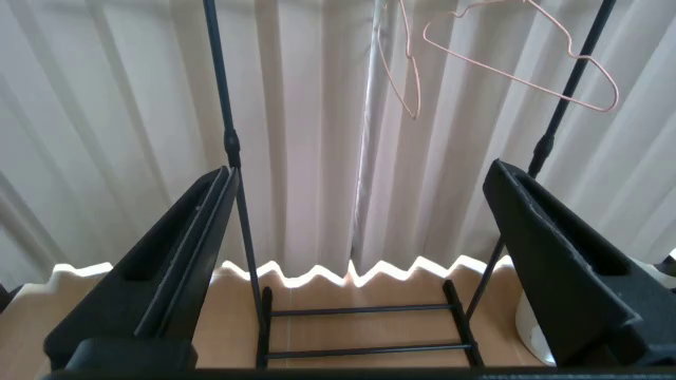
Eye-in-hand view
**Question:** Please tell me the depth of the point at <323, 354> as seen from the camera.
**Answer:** 122.1 centimetres.

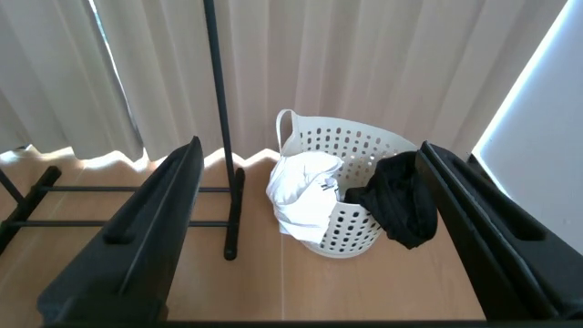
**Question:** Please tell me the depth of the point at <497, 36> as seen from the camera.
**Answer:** 96.7 centimetres.

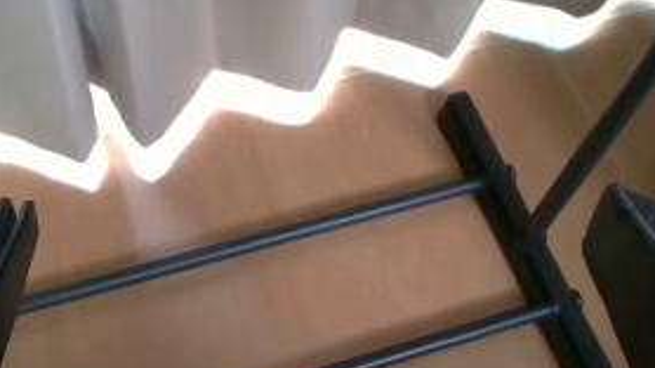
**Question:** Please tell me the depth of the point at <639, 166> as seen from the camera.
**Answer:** 96.6 centimetres.

